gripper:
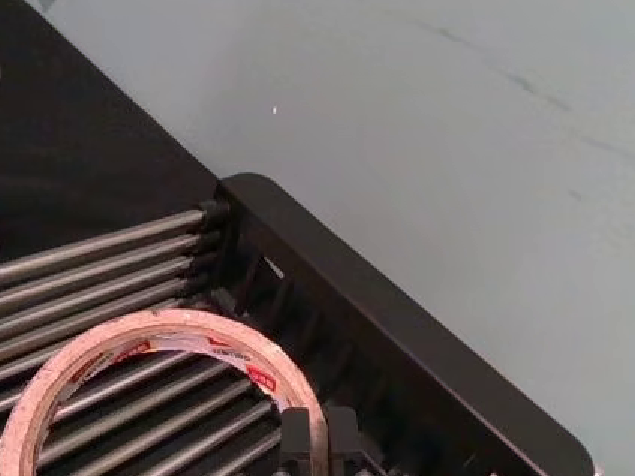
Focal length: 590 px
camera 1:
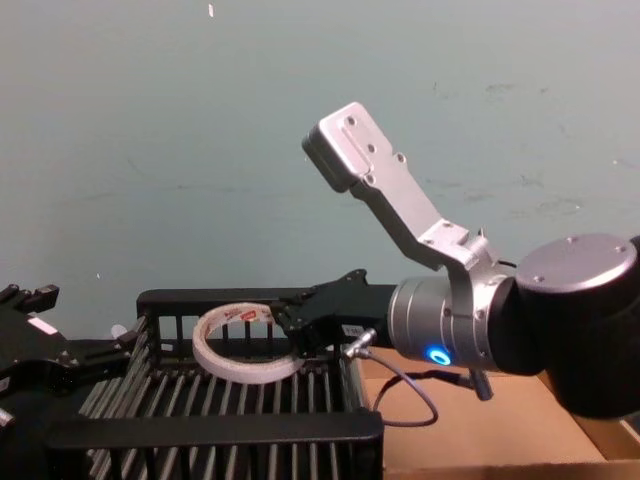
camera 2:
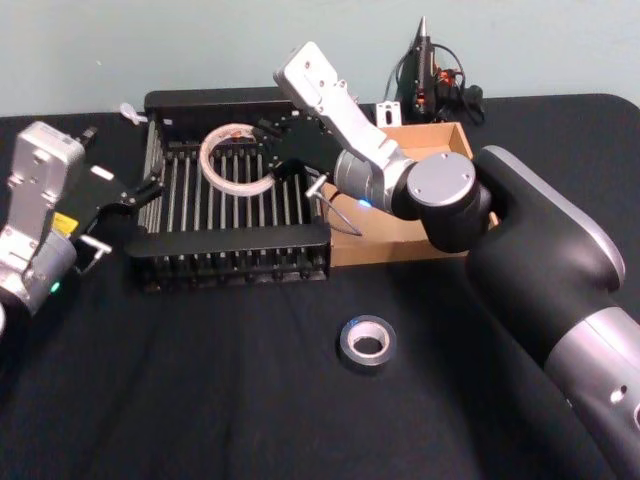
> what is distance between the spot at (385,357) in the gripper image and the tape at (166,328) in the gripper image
10.8cm
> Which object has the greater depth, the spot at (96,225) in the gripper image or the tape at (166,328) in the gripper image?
the spot at (96,225) in the gripper image
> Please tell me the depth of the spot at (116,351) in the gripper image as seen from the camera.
18.7cm
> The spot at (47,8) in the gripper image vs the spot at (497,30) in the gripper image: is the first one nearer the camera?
no
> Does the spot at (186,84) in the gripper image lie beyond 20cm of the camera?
yes
